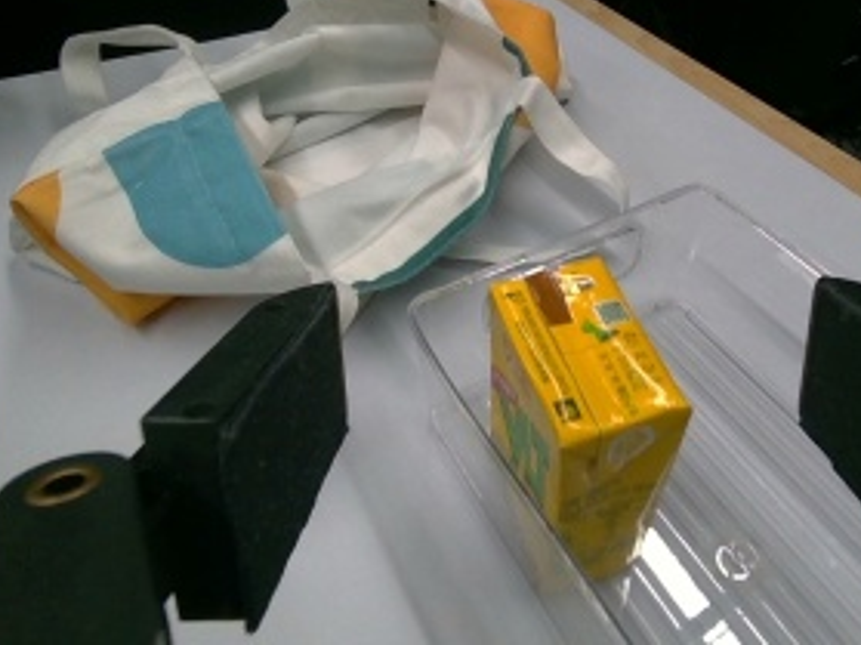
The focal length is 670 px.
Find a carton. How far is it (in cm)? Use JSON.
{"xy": [581, 399], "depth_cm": 18.5}
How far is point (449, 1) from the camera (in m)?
0.412
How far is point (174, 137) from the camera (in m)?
0.319
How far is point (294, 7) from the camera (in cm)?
47.5
